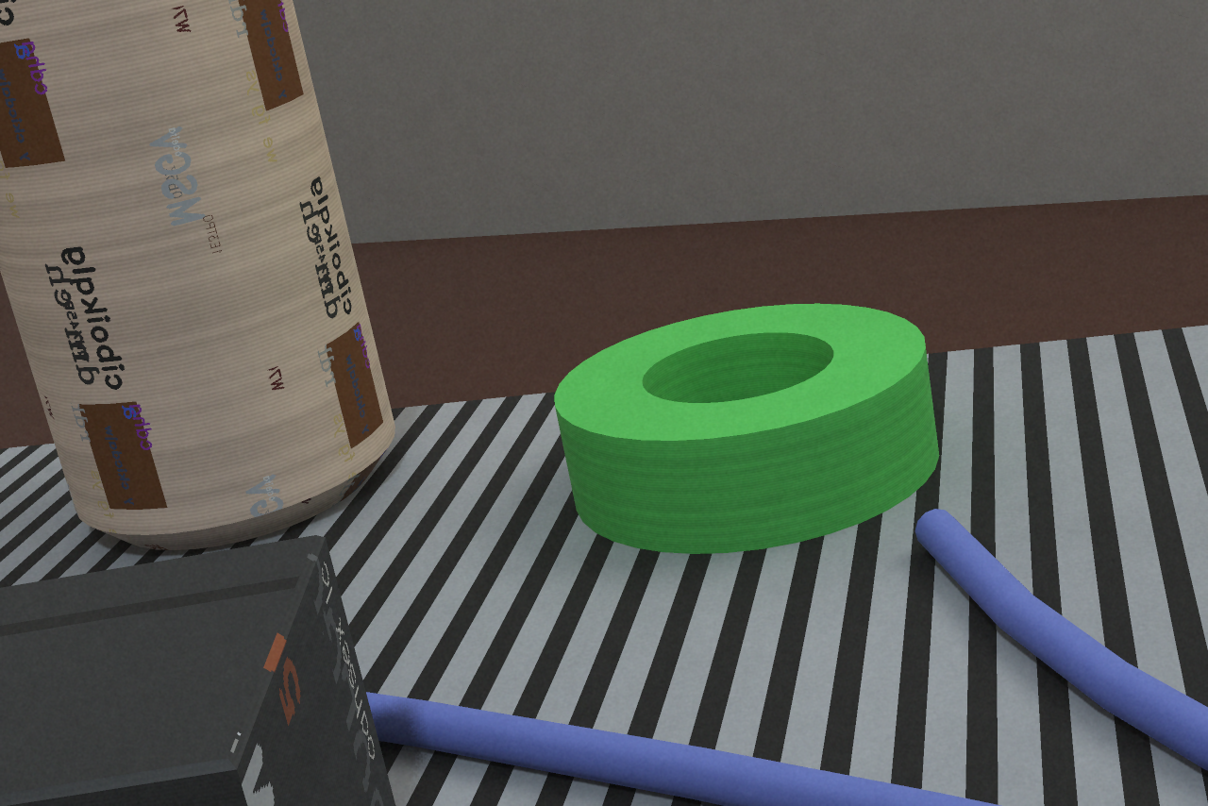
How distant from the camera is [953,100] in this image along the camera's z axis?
307.6 cm

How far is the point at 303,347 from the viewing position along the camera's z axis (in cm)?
29.5

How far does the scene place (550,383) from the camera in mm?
2649

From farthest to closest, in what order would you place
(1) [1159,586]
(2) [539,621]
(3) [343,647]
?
1. (2) [539,621]
2. (1) [1159,586]
3. (3) [343,647]

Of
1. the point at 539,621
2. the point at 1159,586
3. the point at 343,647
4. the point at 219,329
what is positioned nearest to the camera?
the point at 343,647

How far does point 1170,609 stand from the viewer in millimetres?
223

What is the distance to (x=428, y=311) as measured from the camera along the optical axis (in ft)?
10.35

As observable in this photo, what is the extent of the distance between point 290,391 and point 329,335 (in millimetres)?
13

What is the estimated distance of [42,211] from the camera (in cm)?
27.9

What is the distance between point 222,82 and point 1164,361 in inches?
6.63

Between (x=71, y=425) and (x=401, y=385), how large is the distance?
98.03 inches

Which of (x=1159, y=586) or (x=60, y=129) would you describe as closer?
(x=1159, y=586)

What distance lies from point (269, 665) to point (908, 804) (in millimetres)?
69

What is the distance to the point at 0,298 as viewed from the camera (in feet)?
12.83

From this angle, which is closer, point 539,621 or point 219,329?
point 539,621

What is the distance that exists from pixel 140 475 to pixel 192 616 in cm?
12.0

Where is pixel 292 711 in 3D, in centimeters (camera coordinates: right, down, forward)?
(-3.1, 3.0, 17.0)

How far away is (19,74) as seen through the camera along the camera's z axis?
0.888 ft

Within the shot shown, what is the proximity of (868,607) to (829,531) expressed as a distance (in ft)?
0.08

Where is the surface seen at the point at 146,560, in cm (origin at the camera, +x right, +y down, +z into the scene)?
(-8.1, 2.8, 30.4)

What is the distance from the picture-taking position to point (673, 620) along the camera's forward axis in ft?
0.81

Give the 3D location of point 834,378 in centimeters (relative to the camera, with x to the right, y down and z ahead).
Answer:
(3.6, -0.4, 27.1)
